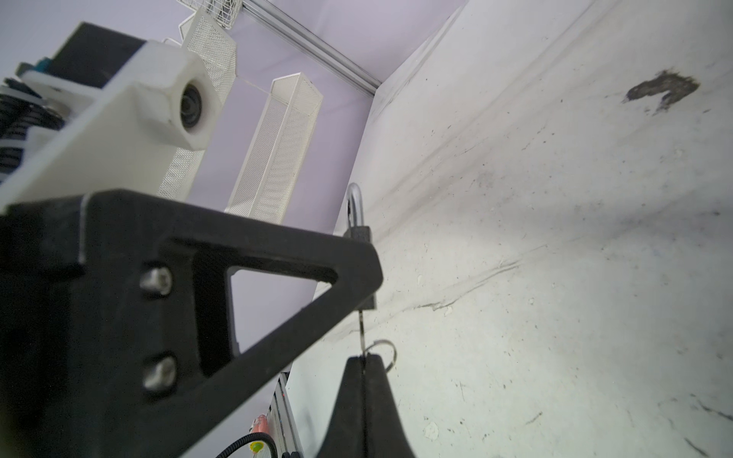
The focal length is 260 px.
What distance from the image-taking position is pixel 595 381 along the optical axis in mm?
141

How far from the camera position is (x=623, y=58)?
0.594ft

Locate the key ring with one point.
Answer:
[388,351]

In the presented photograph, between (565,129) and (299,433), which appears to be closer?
(565,129)

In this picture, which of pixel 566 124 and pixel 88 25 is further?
pixel 566 124

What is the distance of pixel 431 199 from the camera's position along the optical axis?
1.054 feet

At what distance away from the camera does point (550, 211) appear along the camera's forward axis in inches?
7.53

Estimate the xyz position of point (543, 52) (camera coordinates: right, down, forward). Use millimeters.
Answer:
(172, -151, 244)

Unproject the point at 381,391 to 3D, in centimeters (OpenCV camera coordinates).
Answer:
(0.6, 4.5, 7.3)

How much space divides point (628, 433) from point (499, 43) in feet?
1.133

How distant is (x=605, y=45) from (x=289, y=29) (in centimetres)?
61.6

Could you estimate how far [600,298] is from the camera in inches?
5.93

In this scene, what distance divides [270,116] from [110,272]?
0.573m

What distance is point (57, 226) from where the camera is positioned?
61 millimetres

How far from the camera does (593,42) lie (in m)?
0.204

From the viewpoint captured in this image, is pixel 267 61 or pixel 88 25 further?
pixel 267 61

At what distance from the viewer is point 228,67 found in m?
0.465

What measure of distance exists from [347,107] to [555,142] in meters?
0.559
